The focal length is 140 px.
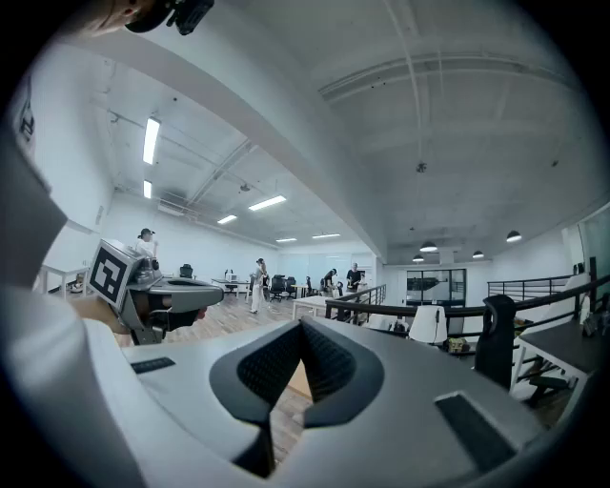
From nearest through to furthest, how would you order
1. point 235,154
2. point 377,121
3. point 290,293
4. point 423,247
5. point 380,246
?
1. point 377,121
2. point 235,154
3. point 423,247
4. point 380,246
5. point 290,293

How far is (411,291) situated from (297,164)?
24.554 ft

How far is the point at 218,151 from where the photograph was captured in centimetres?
228.1

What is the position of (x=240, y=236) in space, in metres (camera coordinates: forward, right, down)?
(6.436, -2.977, -0.320)

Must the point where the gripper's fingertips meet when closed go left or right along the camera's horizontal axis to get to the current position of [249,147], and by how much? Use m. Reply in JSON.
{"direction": "left", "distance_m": 0.990}

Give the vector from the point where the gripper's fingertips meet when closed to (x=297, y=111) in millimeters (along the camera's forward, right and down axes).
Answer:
(915, -48, -1235)

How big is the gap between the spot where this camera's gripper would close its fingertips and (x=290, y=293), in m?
6.463

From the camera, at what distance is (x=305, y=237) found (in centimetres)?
680.9

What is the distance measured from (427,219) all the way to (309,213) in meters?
4.212

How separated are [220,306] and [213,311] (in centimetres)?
59.0

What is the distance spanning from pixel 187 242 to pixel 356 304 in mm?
6302

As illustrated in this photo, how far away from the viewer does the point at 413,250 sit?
5866mm

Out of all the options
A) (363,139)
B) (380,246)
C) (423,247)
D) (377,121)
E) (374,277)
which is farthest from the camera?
(374,277)

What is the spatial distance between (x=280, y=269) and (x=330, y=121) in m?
6.070

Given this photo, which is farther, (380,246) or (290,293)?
(290,293)

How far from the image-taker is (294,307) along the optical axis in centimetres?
260.1

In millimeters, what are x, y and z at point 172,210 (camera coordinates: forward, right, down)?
(3940, -4640, -1180)

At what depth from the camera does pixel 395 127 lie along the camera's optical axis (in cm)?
164.6

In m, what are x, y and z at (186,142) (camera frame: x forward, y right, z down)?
(1.943, -2.250, -1.938)

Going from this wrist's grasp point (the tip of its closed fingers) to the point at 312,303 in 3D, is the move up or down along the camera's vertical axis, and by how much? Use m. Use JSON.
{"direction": "down", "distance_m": 1.030}

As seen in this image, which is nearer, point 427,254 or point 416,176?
point 416,176

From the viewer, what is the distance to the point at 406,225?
4630 millimetres

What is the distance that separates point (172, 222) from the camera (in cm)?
437.6

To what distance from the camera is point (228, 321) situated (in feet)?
9.254

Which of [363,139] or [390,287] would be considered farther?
[390,287]

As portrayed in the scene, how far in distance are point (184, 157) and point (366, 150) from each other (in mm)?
3837

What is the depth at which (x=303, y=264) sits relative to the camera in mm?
6464
